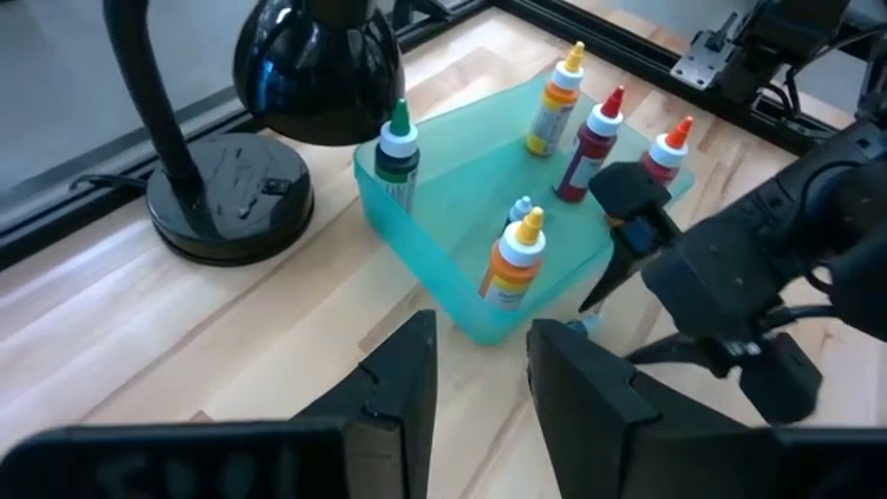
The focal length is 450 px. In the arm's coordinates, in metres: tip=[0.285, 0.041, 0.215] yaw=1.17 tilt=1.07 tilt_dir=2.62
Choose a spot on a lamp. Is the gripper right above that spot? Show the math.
Lamp: pixel (312, 56)
Spot straight below the gripper: below the image
Error right in the image: about -0.086 m
Error up in the image: about 0.226 m
Image right, in the arm's axes = (cos(yaw), sin(yaw)) = (cos(1.17), sin(1.17)) = (0.390, 0.921)
Image up, in the arm's axes = (-sin(yaw), cos(yaw)) = (-0.921, 0.390)
Move = error right * image right + error up * image up = -0.086 * (0.390, 0.921) + 0.226 * (-0.921, 0.390) = (-0.242, 0.009) m
New position = tip + move = (0.285, 0.041) + (-0.242, 0.009) = (0.043, 0.050) m
Length of the move = sqrt((-0.242)^2 + 0.009^2) = 0.242 m
Lined up (within 0.02 m)? 0.242 >= 0.02, so no
